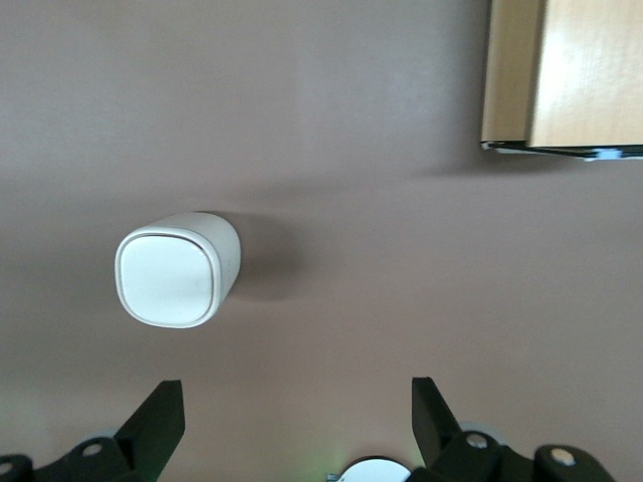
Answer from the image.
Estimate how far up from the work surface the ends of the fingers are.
The tips are 0.435 m up.
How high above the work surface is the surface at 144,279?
It's 0.135 m up.
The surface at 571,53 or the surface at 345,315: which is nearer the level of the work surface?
It's the surface at 345,315.
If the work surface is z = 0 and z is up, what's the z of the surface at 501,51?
Its height is 0.031 m.
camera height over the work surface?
The camera is at 0.569 m.
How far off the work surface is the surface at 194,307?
Its height is 0.136 m.
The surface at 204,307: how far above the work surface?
It's 0.135 m up.
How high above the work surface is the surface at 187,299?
Its height is 0.136 m.
